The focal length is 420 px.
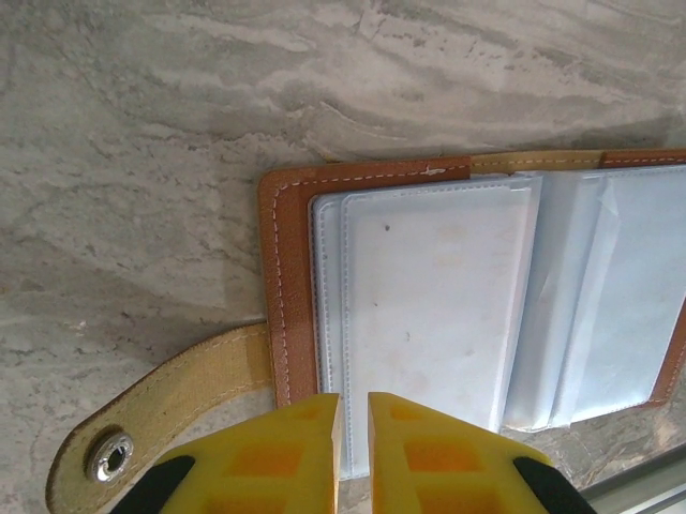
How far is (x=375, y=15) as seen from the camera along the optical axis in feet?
0.313

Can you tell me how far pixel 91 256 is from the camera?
0.094 metres

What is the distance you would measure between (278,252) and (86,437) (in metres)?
0.055

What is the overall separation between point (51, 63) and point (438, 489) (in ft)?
0.327

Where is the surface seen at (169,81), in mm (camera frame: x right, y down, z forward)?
(-37, -37, 87)

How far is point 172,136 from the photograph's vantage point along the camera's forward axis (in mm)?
91

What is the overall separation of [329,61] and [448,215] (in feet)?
0.157

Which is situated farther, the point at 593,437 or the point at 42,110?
the point at 593,437

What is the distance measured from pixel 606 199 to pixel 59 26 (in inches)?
5.43

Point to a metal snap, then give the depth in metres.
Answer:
[113, 455], 0.089 metres

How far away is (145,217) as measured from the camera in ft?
0.312

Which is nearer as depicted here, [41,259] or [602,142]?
[41,259]

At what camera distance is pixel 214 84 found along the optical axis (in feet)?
0.294

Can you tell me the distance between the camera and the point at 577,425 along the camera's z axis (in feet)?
0.620

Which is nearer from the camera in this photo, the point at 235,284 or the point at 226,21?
the point at 226,21

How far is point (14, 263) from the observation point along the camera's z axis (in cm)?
9.0

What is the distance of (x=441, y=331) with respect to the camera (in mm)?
125

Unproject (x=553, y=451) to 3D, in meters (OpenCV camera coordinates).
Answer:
(0.094, 0.088, 0.190)
